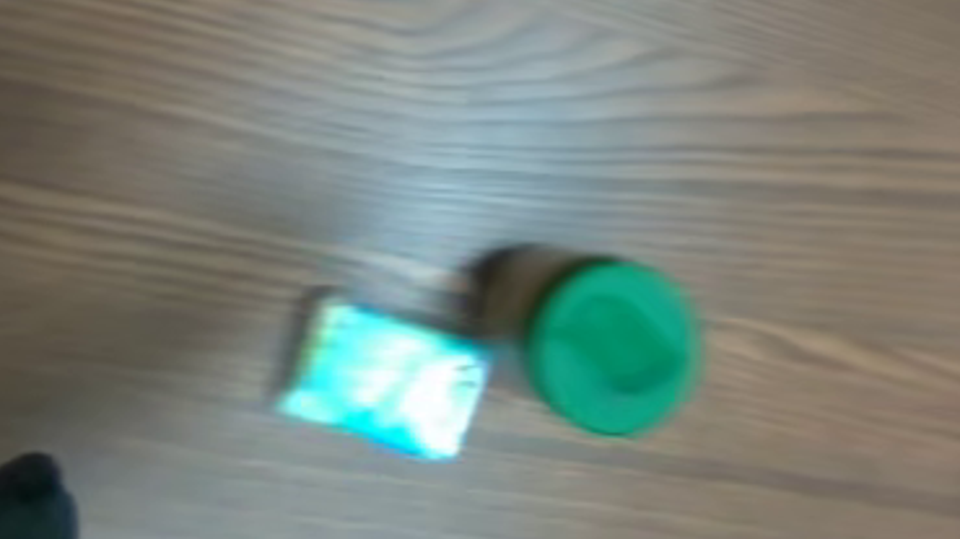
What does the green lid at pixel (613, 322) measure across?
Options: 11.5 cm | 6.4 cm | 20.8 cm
6.4 cm
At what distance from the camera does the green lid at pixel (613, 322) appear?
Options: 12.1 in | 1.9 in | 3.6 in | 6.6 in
12.1 in
